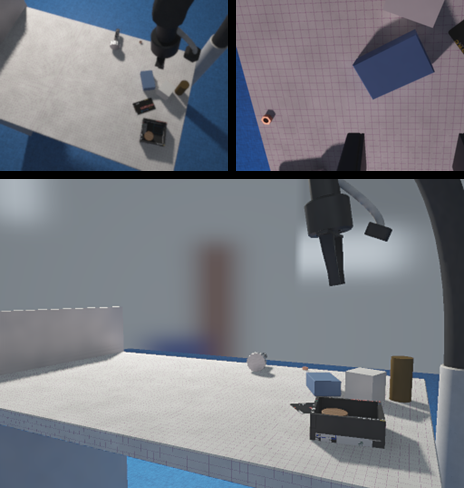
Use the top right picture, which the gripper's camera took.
Q1. Estimate how much forward motion is left before the fingertips come level with the nut. (Unit: centimetres)
A1. 19.9 cm

Q2. In which direction and by how much should the end effector translate sideways to align with the nut, in centimetres?
A2. 18.6 cm to the left

